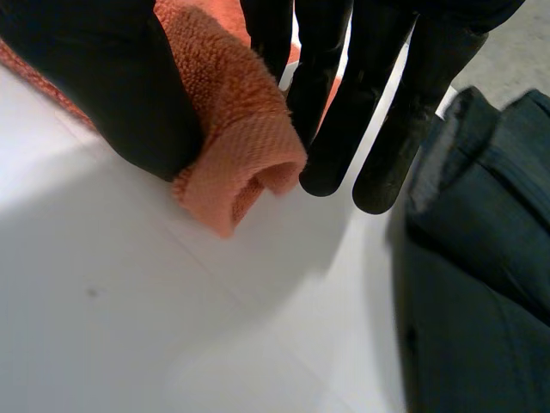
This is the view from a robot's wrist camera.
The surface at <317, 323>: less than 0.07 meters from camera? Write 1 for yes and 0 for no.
0
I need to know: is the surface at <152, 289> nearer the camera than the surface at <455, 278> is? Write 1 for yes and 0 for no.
1
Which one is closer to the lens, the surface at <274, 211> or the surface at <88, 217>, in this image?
surface at <88, 217>
